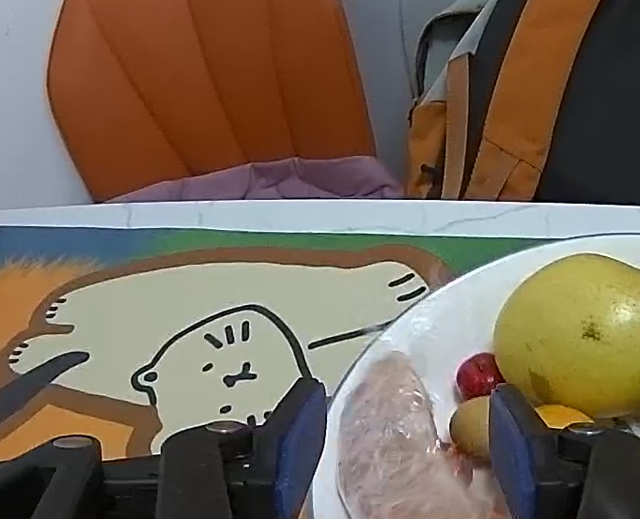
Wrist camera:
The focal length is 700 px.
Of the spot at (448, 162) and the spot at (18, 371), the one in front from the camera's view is the spot at (18, 371).
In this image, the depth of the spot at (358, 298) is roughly 38.6 cm.
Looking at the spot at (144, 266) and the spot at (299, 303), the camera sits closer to the spot at (299, 303).
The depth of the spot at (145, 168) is 108.0 cm.
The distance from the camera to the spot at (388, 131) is 106.1 cm.
